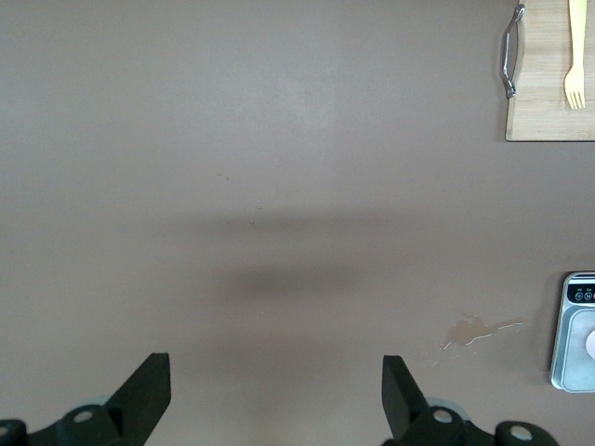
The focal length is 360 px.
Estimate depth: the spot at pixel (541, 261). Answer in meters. Somewhere near 0.564 m.
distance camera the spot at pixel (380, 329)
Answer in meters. I'd say 0.582 m.
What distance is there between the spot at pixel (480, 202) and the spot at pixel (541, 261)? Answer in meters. It comes to 0.145 m.
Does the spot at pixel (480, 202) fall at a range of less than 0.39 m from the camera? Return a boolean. False
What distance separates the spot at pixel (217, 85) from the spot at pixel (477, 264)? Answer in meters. Roughly 0.473 m.
